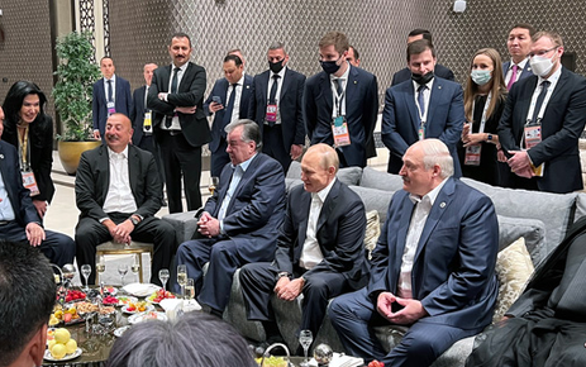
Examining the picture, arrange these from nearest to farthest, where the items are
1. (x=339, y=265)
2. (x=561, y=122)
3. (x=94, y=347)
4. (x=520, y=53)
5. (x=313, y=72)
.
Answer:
1. (x=94, y=347)
2. (x=339, y=265)
3. (x=561, y=122)
4. (x=520, y=53)
5. (x=313, y=72)

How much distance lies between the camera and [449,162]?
3.89 m

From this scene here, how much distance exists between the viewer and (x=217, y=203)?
5.29 meters

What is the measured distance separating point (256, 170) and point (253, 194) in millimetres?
165

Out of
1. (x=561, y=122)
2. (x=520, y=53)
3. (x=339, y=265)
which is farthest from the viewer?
(x=520, y=53)

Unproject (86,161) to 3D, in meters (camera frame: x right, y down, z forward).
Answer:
(-1.52, -0.17, 5.45)

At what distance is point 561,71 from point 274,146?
106 inches

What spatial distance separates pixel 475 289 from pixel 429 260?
0.26 metres

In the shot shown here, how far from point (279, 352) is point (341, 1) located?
26.5ft

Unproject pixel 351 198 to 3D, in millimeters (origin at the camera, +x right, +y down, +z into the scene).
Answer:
(331, 86, 4365)

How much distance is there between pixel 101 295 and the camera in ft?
12.9

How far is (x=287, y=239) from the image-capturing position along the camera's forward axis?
4684mm

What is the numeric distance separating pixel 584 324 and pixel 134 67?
8679 mm

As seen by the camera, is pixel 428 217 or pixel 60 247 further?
pixel 60 247

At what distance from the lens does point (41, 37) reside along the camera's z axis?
12.6m

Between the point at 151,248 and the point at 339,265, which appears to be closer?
the point at 339,265

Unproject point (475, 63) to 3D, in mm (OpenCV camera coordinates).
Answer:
(1400, -919, 6033)

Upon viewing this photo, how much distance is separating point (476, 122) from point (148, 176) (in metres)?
2.57

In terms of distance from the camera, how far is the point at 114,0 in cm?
1115

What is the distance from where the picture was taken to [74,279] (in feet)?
14.1

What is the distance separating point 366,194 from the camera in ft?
16.2

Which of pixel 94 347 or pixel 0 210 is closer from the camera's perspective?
pixel 94 347

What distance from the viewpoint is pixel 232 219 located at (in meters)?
5.02
